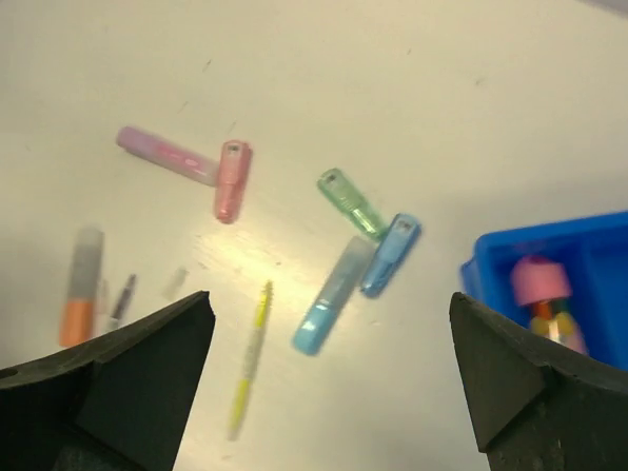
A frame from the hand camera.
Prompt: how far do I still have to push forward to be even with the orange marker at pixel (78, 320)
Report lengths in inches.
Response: 4.6 inches

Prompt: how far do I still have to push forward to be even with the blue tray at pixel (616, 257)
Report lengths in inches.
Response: 6.0 inches

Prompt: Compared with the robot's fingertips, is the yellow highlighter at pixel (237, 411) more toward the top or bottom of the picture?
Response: bottom

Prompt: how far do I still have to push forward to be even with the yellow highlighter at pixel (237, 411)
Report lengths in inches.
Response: 1.8 inches

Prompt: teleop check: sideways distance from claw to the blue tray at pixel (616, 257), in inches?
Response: right by 9.8 inches

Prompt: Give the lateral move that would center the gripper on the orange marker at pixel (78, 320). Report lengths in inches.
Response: left by 9.8 inches

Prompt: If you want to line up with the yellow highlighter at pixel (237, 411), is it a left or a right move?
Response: left

